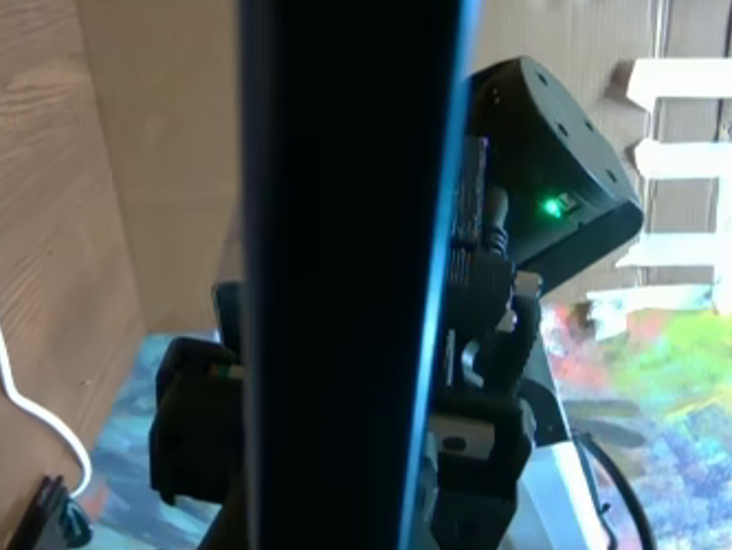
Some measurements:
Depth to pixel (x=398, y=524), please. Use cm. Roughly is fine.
6

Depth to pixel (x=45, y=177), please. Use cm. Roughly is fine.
74

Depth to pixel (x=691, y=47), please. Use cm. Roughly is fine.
94

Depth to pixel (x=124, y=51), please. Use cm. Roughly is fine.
91

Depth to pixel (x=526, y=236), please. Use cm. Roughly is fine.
24

